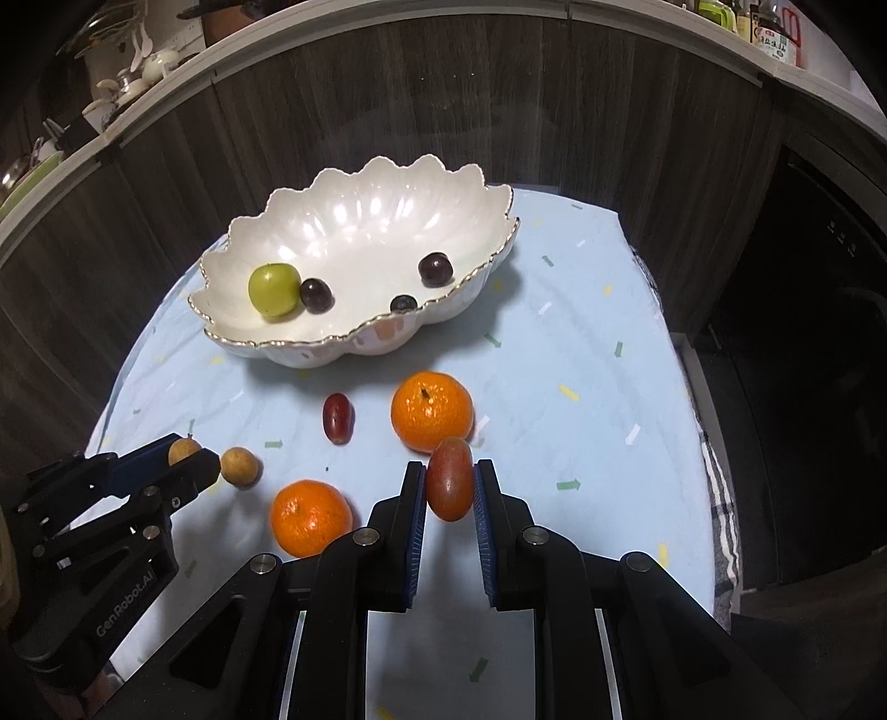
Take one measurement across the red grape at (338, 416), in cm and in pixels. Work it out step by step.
Real size ≈ 3.4 cm
Edges: (338, 392), (338, 445)
Size in the image = 445 − 392 = 53 px
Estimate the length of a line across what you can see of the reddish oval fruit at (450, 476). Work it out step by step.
Real size ≈ 3.0 cm
Edges: (450, 437), (450, 522)
Size in the image = 522 − 437 = 85 px
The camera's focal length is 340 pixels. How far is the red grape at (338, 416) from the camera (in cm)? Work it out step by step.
Depth = focal length × real size ÷ size in the image = 340 × 3.4 ÷ 53 = 21.8 cm
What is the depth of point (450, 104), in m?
0.392
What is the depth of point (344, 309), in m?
0.271
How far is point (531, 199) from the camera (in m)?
0.359
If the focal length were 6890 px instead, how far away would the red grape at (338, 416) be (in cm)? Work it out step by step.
Depth = focal length × real size ÷ size in the image = 6890 × 3.4 ÷ 53 = 442.0 cm
